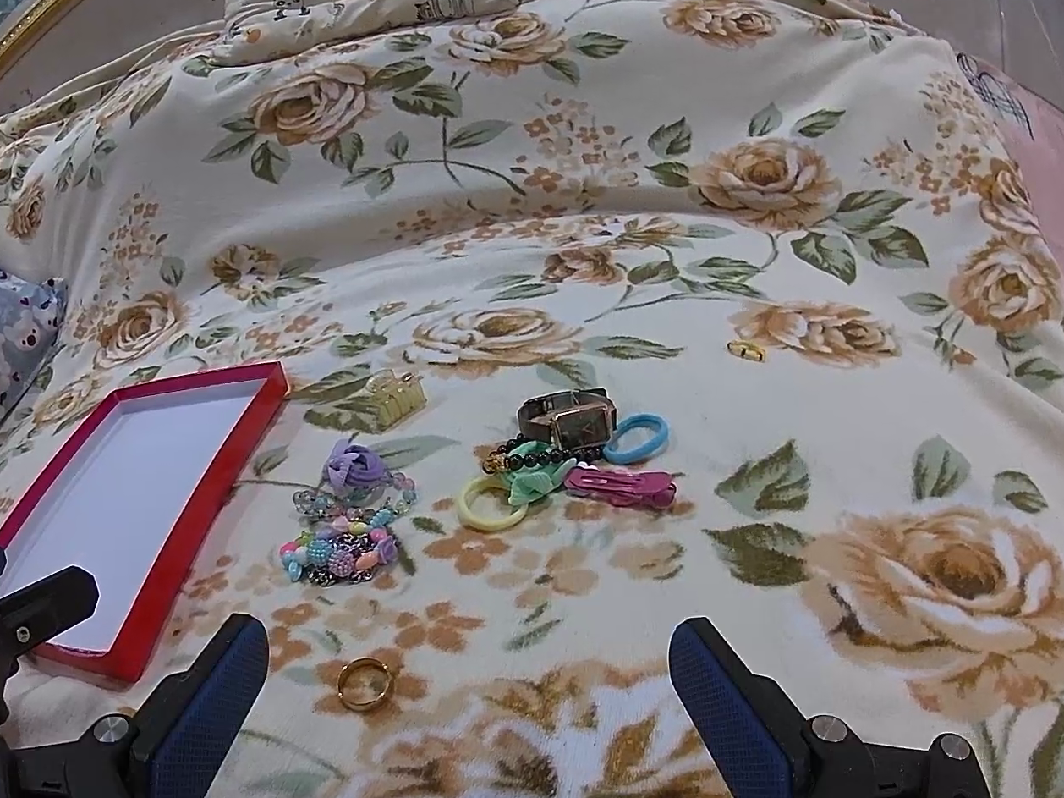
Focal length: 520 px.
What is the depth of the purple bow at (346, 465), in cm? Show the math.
Real size ≈ 3.6 cm
Edges: (324, 468), (382, 461)
Size in the image = √((382 − 324)² + (468 − 461)²) = 58 px
Distance = focal length × real size ÷ size in the image = 520 × 3.6 ÷ 58 = 32.3 cm
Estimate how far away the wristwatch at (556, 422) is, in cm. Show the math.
Real size ≈ 5.8 cm
Edges: (519, 428), (616, 414)
Size in the image = √((616 − 519)² + (428 − 414)²) = 98 px
Distance = focal length × real size ÷ size in the image = 520 × 5.8 ÷ 98 = 30.8 cm
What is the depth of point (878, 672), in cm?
14.5
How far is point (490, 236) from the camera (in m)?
0.57
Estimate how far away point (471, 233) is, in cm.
58.5
